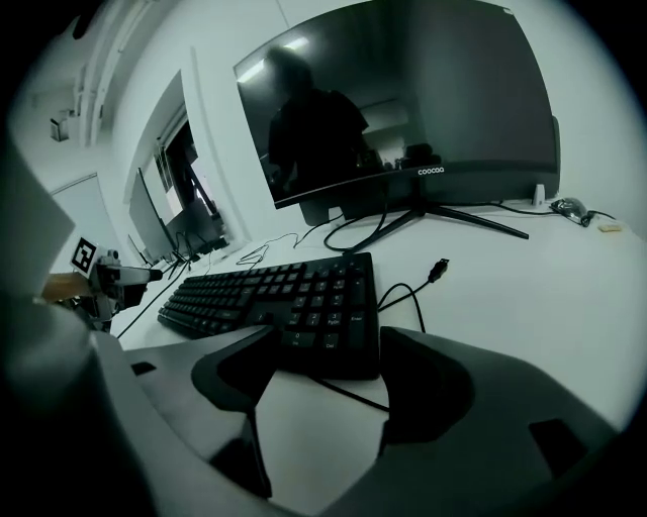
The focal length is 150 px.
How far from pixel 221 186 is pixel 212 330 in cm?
65.6

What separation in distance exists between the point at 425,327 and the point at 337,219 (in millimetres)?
334

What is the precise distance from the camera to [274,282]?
0.19 meters

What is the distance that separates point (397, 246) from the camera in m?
0.25

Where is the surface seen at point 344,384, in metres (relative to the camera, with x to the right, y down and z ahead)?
(0.015, 0.101, 0.097)

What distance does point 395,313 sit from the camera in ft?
0.46

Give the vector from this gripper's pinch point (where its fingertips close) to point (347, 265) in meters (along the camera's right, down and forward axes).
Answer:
(0.034, -0.039, 0.074)

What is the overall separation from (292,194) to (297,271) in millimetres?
183

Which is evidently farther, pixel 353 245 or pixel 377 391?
pixel 353 245

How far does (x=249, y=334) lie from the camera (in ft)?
0.21

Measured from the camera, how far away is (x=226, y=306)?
0.18m

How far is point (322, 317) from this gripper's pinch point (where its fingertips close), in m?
0.02

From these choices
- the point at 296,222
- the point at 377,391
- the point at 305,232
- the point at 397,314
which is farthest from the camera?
the point at 296,222

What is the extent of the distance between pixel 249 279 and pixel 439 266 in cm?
26.3

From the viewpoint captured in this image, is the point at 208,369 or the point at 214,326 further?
the point at 214,326

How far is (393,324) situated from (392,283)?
0.196 feet

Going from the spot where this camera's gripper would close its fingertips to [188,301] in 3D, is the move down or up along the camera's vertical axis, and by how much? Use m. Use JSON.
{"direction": "down", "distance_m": 0.030}

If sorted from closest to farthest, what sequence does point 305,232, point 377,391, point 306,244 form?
1. point 377,391
2. point 306,244
3. point 305,232

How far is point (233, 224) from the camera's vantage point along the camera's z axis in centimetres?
65.1

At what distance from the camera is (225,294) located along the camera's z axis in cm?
20.1

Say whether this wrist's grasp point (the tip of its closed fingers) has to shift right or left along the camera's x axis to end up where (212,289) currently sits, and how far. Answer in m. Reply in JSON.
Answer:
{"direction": "left", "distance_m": 0.184}

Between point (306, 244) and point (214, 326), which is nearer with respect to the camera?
point (214, 326)

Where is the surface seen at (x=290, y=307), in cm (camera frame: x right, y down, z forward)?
(-3.6, 5.8, 15.7)

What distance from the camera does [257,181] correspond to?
1.752ft

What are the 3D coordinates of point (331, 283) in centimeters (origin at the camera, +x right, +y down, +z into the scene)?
(0.7, 3.2, 16.2)

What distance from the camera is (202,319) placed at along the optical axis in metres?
0.17

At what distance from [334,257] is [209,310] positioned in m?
0.19
